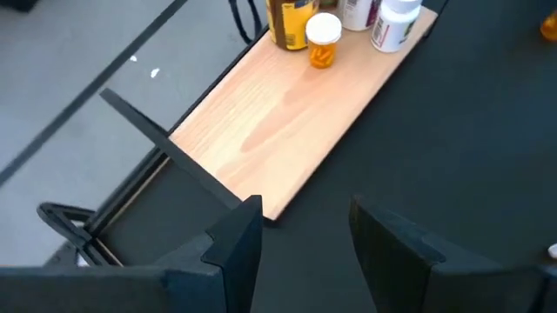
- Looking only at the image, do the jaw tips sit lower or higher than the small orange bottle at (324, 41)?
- Lower.
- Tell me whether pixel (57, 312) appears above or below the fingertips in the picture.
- Below.
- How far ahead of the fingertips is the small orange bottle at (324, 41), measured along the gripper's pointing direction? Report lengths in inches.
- 11.6 inches.
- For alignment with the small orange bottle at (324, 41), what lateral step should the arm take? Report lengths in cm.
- Right by 4.5 centimeters.
